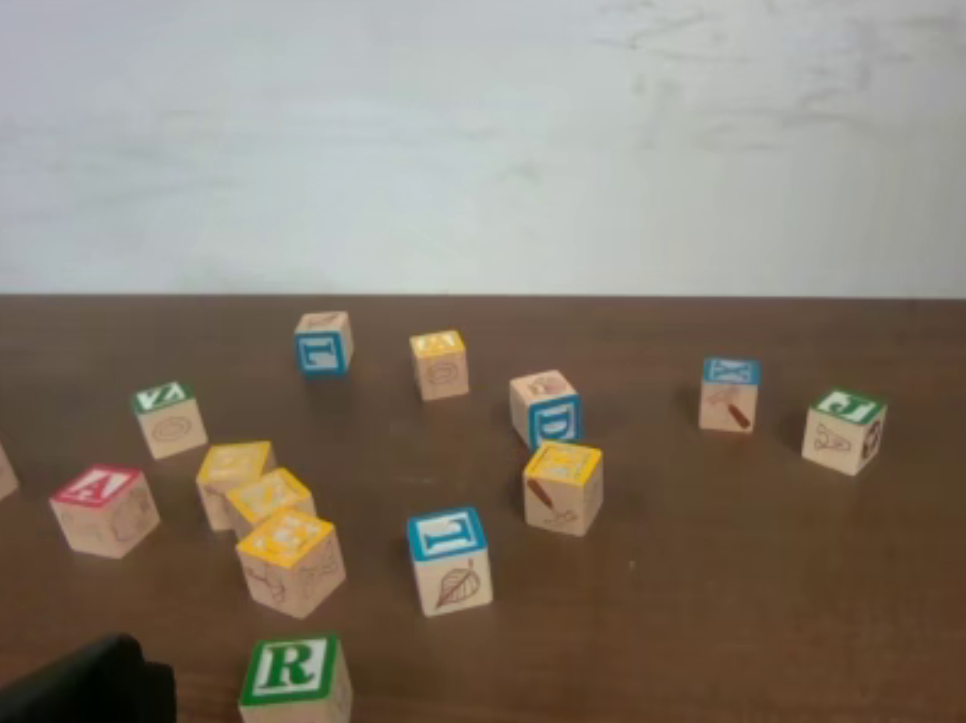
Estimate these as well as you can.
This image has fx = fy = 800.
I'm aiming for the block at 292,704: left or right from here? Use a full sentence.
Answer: The block at 292,704 is positioned to the gripper's left.
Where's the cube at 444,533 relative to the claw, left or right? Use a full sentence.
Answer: Relative to the end effector, the cube at 444,533 falls on the left.
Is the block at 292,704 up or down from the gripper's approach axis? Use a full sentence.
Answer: For pointing at the block at 292,704, the required vertical shift in the gripper's frame is down.
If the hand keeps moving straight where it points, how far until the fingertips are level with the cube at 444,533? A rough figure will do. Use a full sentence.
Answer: The along-axis distance from the fingertips to the cube at 444,533 works out to 8 inches.
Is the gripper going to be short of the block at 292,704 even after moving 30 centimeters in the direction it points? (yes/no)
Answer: no
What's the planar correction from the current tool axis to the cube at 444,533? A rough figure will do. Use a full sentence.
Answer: Aligning the claw with the cube at 444,533 in the gripper frame takes 2 inches to the left and 5 inches down.
